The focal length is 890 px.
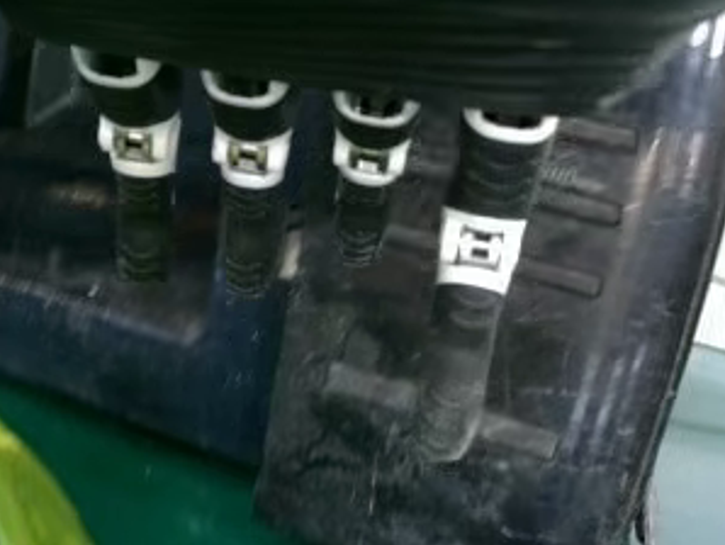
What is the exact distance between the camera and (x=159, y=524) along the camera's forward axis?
26.6 centimetres

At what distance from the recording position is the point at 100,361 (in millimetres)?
302

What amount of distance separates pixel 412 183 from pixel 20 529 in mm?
126

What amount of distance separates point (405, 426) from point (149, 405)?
0.342 ft

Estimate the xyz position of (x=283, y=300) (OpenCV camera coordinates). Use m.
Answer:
(-0.024, 0.009, 0.274)

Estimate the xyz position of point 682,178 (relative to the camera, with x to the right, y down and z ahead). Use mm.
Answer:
(78, -22, 208)

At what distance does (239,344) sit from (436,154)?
97 millimetres

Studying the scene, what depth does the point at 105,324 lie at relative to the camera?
299 millimetres

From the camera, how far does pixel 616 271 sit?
0.215 m

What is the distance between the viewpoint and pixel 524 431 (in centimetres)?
22.8

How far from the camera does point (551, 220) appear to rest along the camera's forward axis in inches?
8.57

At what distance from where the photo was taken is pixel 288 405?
0.248 meters

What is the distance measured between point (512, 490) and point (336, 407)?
0.053 meters

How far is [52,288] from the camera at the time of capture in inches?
12.27

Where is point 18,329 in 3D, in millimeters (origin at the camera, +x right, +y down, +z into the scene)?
(-126, 21, 312)

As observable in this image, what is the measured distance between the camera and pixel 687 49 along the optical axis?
203mm

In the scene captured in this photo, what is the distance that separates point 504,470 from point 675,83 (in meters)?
0.108
